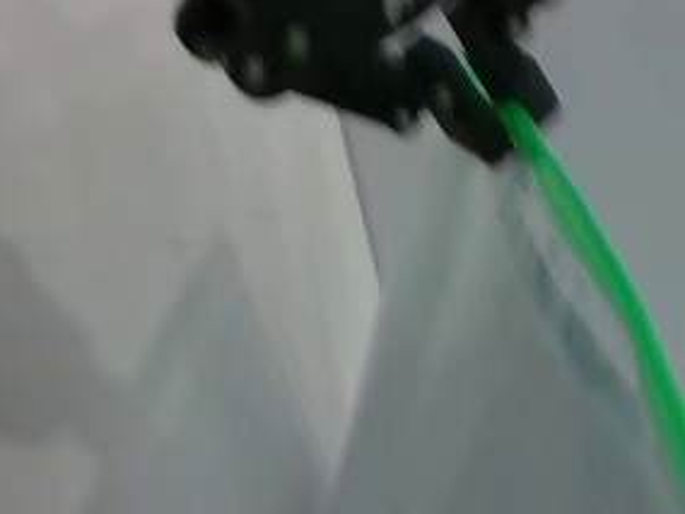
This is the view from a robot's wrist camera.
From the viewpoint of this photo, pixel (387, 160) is 21.0 in away.
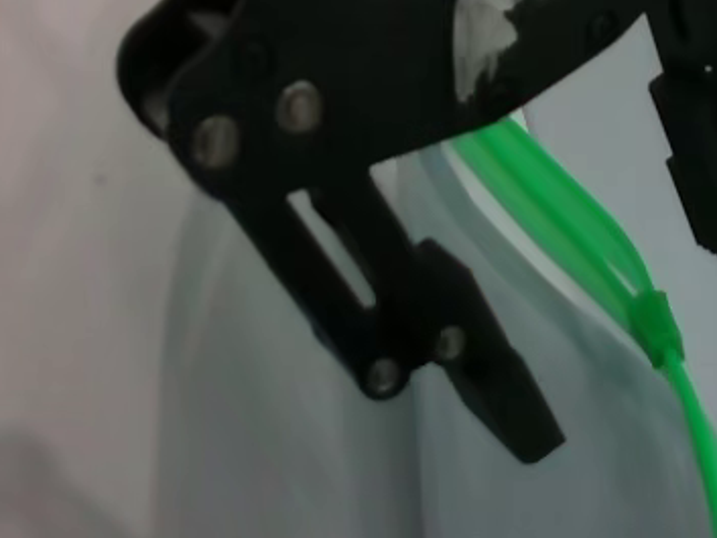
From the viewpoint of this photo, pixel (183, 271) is 13.3 in away.
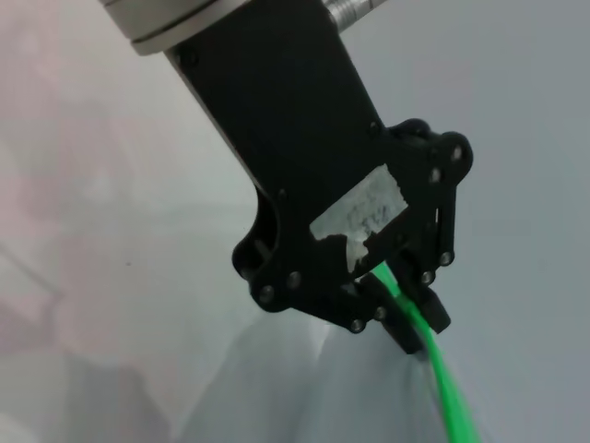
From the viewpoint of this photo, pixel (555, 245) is 16.4 in away.
